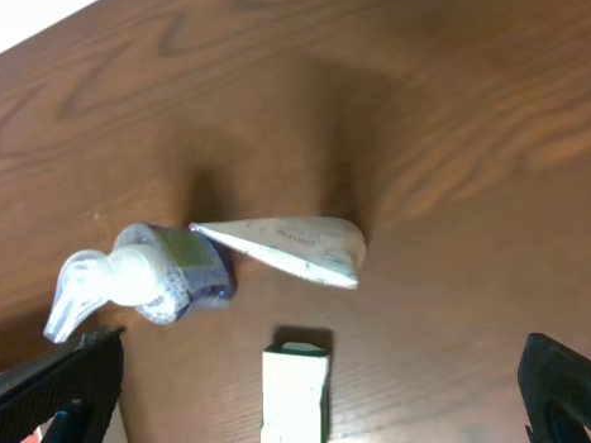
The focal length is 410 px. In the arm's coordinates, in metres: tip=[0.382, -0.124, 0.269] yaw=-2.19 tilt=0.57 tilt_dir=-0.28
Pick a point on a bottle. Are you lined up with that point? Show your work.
Bottle: pixel (163, 276)
Where the gripper would land: (383, 285)
Gap right in the image ≈ -0.150 m
Gap up in the image ≈ 0.010 m
Image right, in the arm's axes = (cos(yaw), sin(yaw)) = (cos(-2.19), sin(-2.19)) = (-0.580, -0.814)
Image up, in the arm's axes = (-sin(yaw), cos(yaw)) = (0.814, -0.580)
Move = gap right × image right + gap up × image up = -0.150 × (-0.580, -0.814) + 0.010 × (0.814, -0.580) = (0.095, 0.116) m
New position = tip + move = (0.382, -0.124) + (0.095, 0.116) = (0.477, -0.008) m
Length of the move = √(0.095² + 0.116²) = 0.150 m
Lined up (within 0.02 m)? 0.150 ≥ 0.02, so no
